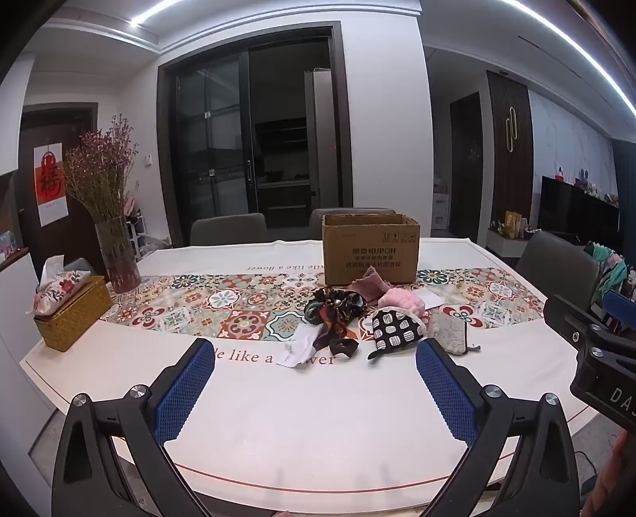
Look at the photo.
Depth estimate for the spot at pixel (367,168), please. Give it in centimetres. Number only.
152.9
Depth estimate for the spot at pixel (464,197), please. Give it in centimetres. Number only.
289.1
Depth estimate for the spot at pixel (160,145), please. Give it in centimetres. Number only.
153.7
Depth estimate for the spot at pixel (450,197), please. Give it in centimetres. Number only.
331.4
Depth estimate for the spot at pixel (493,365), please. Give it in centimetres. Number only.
30.7
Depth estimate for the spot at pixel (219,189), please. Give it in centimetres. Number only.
179.2
